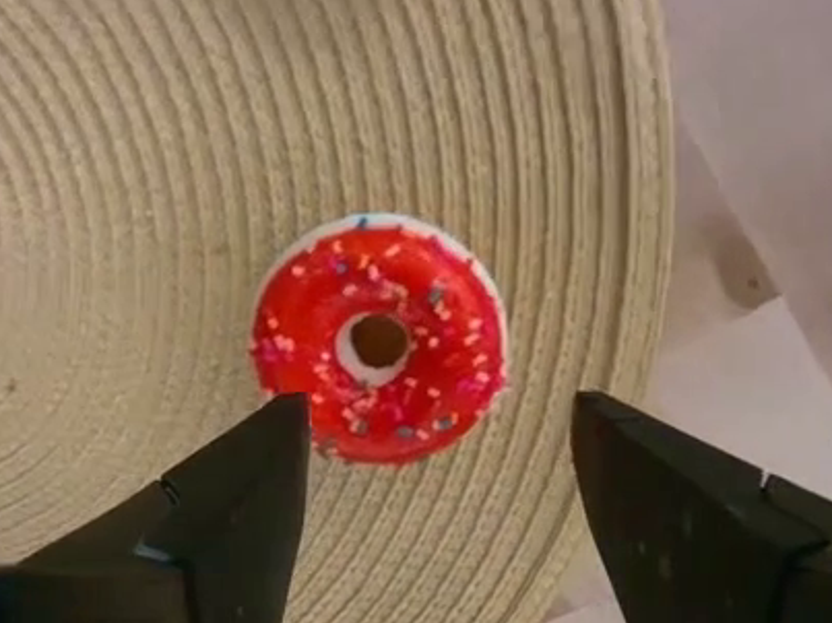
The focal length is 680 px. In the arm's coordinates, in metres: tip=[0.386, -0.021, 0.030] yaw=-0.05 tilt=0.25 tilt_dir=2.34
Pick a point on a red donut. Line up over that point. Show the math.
Red donut: at (380, 343)
Where the gripper would land: (461, 403)
Gap right in the image ≈ -0.016 m
Gap up in the image ≈ 0.009 m
Image right, in the arm's axes = (cos(yaw), sin(yaw)) = (cos(-0.05), sin(-0.05)) = (0.999, -0.050)
Image up, in the arm's axes = (-sin(yaw), cos(yaw)) = (0.050, 0.999)
Move = gap right × image right + gap up × image up = -0.016 × (0.999, -0.050) + 0.009 × (0.050, 0.999) = (-0.016, 0.010) m
Goal = tip + move = (0.386, -0.021) + (-0.016, 0.010) = (0.370, -0.011) m
Length of the move = √((-0.016)² + 0.010²) = 0.019 m
Lined up already (within 0.02 m)? 0.019 < 0.02, so yes
